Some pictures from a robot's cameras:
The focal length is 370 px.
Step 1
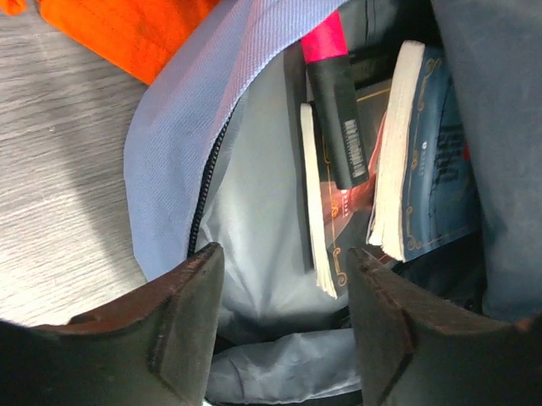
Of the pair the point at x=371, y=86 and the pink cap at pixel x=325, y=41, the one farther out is the point at x=371, y=86.
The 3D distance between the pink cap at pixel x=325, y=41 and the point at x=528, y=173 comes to 12.7 cm.
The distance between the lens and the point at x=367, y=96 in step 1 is 23.0 cm.
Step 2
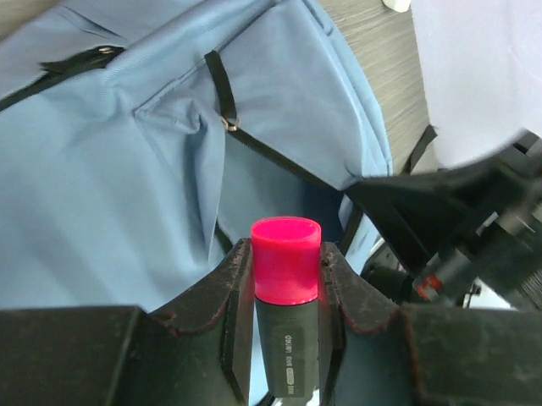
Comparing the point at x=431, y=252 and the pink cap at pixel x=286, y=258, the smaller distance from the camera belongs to the pink cap at pixel x=286, y=258.
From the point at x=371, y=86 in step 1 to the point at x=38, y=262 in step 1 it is 21.7 cm.
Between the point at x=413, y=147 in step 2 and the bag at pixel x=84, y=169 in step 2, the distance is 51.4 cm.
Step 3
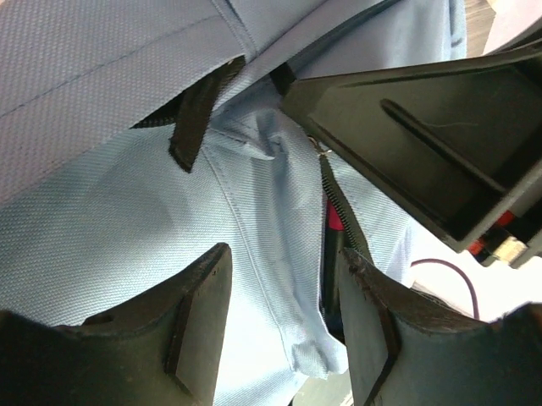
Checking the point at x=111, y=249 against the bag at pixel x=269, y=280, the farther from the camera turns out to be the bag at pixel x=269, y=280.
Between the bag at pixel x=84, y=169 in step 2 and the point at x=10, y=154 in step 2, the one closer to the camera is the point at x=10, y=154 in step 2.
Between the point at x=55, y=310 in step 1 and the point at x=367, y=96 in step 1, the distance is 22.4 cm.
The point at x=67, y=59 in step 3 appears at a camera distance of 10.3 cm.
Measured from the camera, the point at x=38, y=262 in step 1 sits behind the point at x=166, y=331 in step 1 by 11.4 cm.
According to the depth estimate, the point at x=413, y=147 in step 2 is 59.6 cm from the camera.
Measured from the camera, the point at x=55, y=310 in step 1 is 21.0 cm away.
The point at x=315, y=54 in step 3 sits 17.5 cm from the camera.
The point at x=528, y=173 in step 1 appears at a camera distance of 18.3 cm.
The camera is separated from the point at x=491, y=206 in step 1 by 21.7 cm.
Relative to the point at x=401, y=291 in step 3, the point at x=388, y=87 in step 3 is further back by 3.0 cm.
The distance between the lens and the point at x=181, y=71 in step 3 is 11.9 cm.
